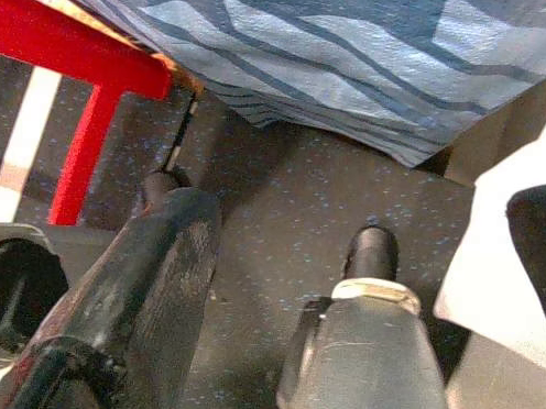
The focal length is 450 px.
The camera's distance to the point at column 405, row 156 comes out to 0.539 m.
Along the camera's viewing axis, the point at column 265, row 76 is 0.358 m out.
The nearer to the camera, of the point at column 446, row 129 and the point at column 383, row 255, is the point at column 446, row 129.
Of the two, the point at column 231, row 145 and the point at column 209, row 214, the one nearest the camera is the point at column 209, row 214.
